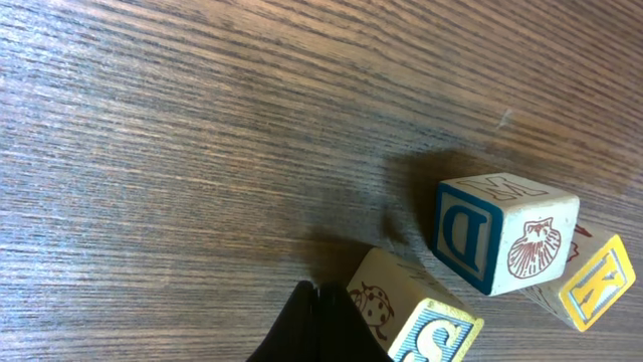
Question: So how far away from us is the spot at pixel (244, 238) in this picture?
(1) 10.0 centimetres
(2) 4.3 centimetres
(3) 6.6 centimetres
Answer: (1)

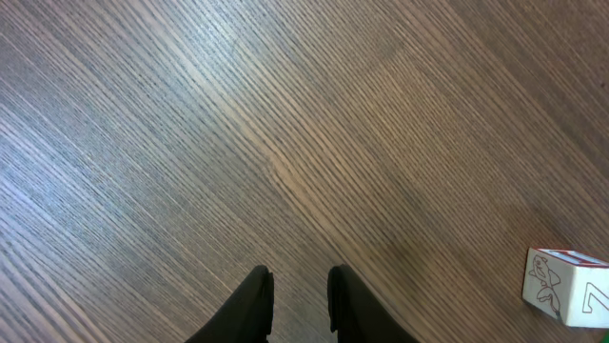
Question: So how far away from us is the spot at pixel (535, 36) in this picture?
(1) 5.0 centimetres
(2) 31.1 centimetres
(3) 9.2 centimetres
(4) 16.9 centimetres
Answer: (4)

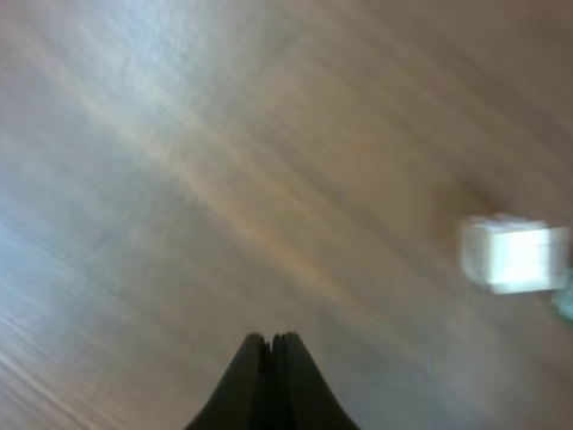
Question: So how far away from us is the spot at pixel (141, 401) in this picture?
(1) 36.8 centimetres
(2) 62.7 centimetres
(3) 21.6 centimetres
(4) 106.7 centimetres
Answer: (3)

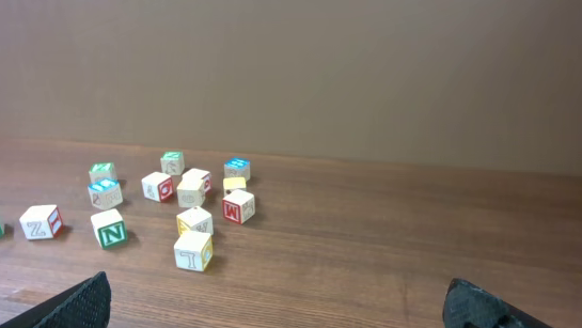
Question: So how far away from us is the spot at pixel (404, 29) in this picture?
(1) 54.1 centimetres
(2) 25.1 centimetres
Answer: (1)

